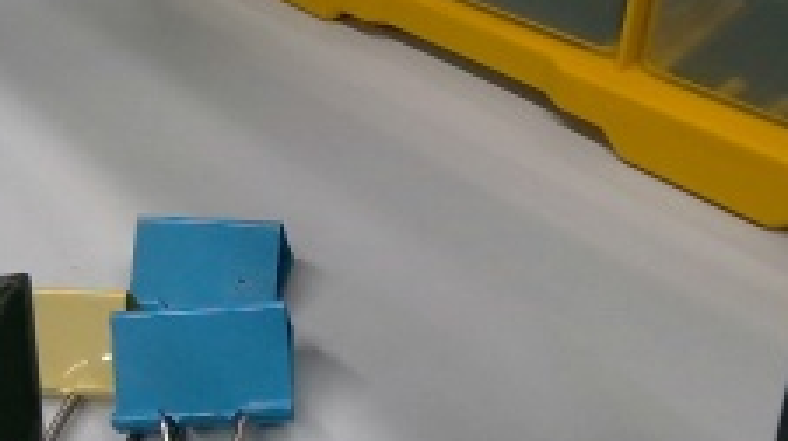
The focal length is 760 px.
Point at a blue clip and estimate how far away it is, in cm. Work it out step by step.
Location: (211, 264)
Edges: (134, 262), (288, 262)
Size in pixels = 288 - 134 = 154 px
True size: about 4.2 cm
Distance = focal length * true size / size in pixels = 760 * 4.2 / 154 = 20.7 cm
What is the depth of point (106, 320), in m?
0.190
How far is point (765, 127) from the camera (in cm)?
20.8
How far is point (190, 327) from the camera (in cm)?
17.7
